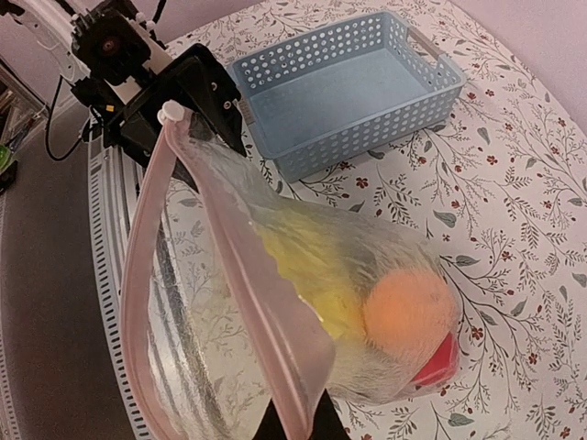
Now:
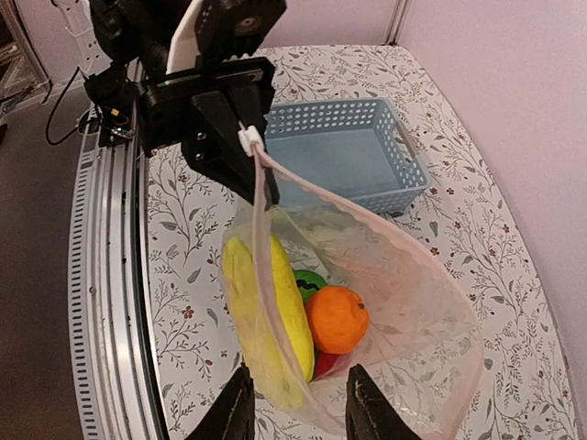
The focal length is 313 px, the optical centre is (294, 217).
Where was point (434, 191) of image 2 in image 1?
[472, 95]
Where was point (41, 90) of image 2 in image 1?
[41, 118]
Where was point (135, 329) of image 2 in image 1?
[173, 323]
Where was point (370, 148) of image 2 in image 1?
[388, 67]
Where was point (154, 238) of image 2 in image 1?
[175, 220]
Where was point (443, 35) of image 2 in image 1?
out of view
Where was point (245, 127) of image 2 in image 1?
moved
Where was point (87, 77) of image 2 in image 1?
[73, 84]
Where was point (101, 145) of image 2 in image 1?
[106, 146]
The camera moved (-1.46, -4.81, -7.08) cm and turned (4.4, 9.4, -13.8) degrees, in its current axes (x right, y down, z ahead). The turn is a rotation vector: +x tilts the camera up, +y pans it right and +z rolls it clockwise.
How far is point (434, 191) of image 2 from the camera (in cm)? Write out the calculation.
In image 1: (472, 95)
Lens distortion: too large to triangulate
Estimated depth ~ 56.1 cm
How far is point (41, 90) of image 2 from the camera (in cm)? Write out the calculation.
In image 1: (41, 118)
Lens distortion: too large to triangulate
Estimated depth ~ 62.5 cm
